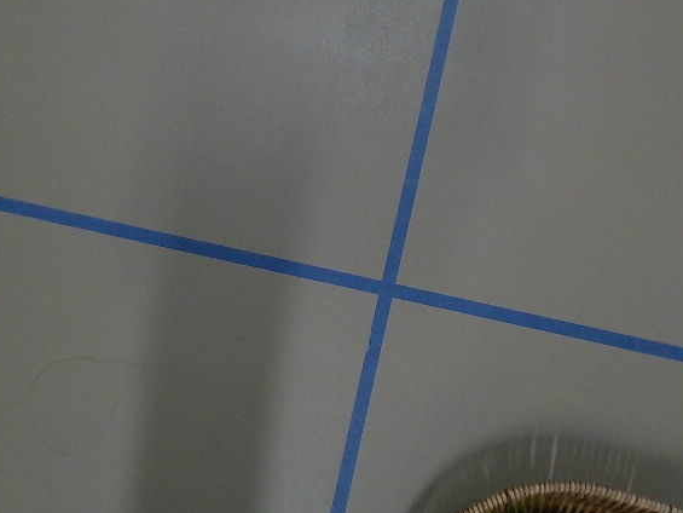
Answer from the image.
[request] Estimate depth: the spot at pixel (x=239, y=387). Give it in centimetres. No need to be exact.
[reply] approximately 39 cm
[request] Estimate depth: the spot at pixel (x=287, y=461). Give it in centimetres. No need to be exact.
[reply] approximately 39 cm
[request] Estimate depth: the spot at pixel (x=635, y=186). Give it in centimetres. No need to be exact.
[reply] approximately 40 cm
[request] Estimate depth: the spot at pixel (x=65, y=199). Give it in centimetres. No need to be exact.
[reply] approximately 39 cm
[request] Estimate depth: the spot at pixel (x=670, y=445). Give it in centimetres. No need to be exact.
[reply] approximately 40 cm
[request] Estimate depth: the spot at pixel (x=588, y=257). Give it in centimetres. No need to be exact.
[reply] approximately 40 cm
